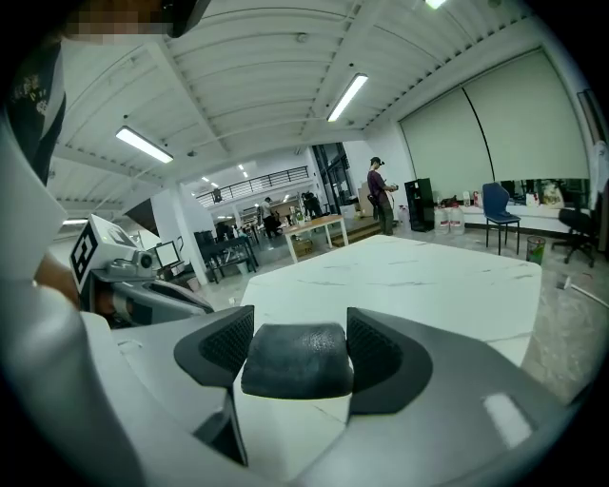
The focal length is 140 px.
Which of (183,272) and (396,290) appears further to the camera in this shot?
(183,272)

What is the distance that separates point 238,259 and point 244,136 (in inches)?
107.99

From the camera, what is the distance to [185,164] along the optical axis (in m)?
2.606

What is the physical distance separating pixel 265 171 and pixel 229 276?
3.750 m

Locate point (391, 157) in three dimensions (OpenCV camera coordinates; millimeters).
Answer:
(2357, -2153, 3164)

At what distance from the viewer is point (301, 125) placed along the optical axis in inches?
109.83

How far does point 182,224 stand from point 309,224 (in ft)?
10.143

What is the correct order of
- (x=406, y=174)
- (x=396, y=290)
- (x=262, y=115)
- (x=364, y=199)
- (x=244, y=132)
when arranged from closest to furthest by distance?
(x=396, y=290) < (x=262, y=115) < (x=244, y=132) < (x=406, y=174) < (x=364, y=199)

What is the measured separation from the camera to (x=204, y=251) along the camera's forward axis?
122.75 inches

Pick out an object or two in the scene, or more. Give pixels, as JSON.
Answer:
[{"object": "small dark grey block", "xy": [296, 361]}]

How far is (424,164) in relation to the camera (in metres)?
2.516

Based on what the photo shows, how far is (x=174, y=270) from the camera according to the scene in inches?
121.41

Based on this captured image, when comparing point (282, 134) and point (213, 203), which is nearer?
point (282, 134)

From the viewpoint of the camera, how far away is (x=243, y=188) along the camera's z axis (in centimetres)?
488.1

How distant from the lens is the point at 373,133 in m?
3.327

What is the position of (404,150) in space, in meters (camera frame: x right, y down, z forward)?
(2.495, -2.145, 2.752)

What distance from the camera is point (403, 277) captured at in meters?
0.329

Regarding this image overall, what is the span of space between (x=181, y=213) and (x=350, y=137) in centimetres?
494.8
